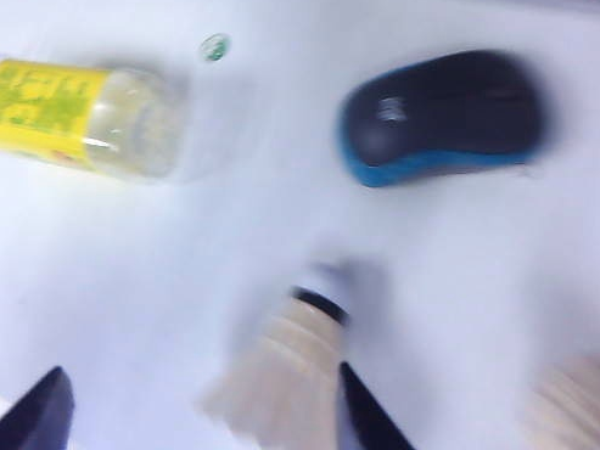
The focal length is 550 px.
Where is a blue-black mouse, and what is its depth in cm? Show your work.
Position in the image: (464, 110)
Endpoints: (430, 61), (449, 170)
Apparent size = √((449 − 430)² + (170 − 61)²) = 111 px
Real size ≈ 5.3 cm
Distance from the camera = focal length × real size ÷ apparent size = 550 × 5.3 ÷ 111 = 26.3 cm
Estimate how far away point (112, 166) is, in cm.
30.7
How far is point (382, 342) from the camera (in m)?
0.257
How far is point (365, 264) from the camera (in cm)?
27.2
